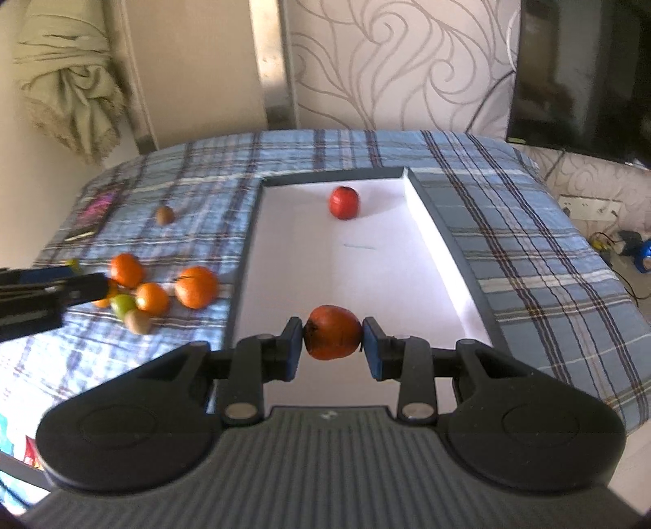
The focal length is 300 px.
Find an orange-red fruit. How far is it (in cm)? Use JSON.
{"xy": [333, 333], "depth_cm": 13.0}
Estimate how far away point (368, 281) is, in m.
0.258
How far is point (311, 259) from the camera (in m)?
0.282
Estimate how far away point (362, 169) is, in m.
0.338
